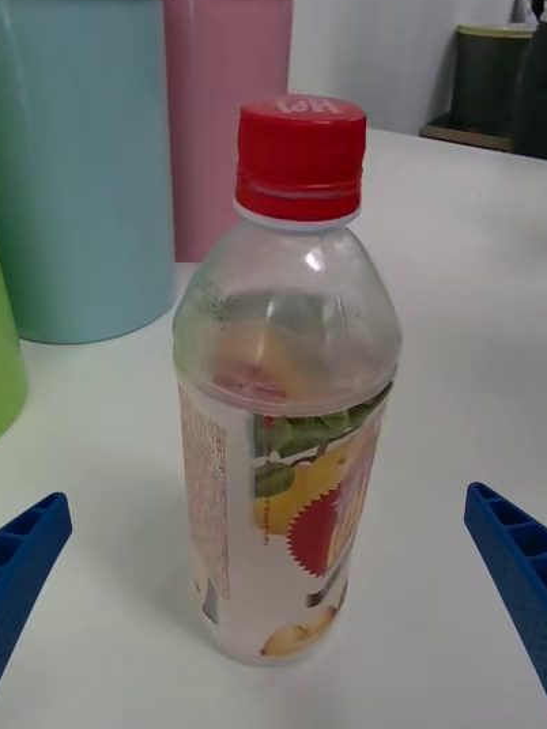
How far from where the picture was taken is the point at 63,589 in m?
0.247

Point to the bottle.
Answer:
(287, 384)

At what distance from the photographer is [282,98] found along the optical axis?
12.8 cm

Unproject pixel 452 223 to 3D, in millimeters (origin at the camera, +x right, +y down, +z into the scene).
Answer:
(208, -164, 617)

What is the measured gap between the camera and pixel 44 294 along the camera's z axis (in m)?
0.369

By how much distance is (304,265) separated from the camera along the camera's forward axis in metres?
0.128

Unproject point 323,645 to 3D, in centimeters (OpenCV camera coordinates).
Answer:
(2.1, 12.0, 22.9)

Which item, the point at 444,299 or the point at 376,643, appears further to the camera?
the point at 444,299

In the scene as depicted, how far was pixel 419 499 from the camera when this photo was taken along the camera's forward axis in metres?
0.293

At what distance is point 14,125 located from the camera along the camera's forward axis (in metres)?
0.300

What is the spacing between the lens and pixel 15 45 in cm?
27.5

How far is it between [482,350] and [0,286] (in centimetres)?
33.6

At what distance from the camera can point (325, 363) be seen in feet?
0.437

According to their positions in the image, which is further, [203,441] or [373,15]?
[373,15]

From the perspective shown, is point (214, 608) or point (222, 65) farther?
point (222, 65)

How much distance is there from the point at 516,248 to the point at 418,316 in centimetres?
19.9

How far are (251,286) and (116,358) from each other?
0.917 ft

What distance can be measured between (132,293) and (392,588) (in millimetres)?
266
